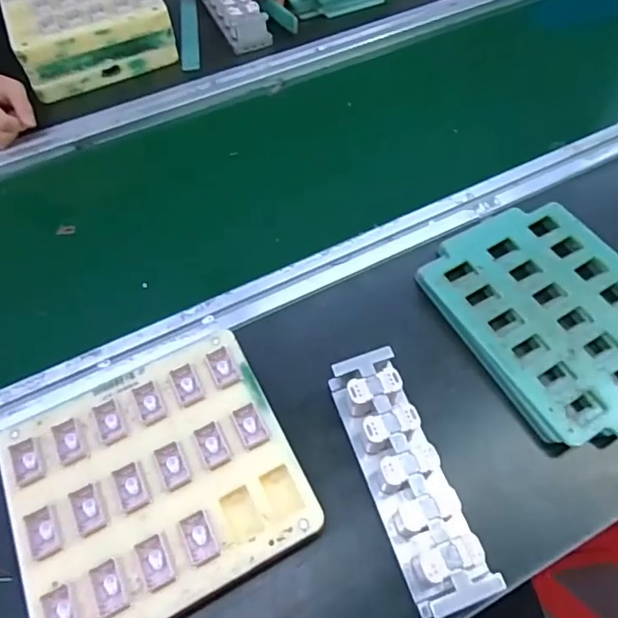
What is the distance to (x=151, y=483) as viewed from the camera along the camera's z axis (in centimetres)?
37.1

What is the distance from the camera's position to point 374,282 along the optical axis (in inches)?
20.20

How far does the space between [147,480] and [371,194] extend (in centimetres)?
55.7

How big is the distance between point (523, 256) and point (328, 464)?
0.281m

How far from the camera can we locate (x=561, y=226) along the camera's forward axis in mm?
514

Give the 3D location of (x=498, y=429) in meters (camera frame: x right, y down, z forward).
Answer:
(0.164, 0.104, 0.437)

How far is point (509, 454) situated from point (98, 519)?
12.80 inches

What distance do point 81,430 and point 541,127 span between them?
97.1cm

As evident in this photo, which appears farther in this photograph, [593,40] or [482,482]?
[593,40]

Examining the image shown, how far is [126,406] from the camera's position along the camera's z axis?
0.402 m

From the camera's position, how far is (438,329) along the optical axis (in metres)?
0.483

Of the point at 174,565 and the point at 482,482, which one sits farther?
the point at 482,482

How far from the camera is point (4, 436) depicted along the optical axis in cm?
38.9

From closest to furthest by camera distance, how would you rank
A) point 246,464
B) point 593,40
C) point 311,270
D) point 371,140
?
point 246,464, point 311,270, point 371,140, point 593,40

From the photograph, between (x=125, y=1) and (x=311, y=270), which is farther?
(x=125, y=1)

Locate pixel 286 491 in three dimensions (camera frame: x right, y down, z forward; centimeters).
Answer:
(-1.6, 13.3, 37.1)

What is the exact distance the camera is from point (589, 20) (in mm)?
902

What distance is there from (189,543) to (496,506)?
23.5cm

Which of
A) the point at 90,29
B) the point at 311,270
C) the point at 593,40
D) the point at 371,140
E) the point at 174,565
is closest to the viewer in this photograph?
the point at 174,565

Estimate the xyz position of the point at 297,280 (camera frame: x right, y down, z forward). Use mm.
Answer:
(-11, -29, 512)

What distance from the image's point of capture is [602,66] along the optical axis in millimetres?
973

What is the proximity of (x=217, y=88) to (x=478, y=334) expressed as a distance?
498 millimetres

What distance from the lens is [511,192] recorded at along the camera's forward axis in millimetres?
566
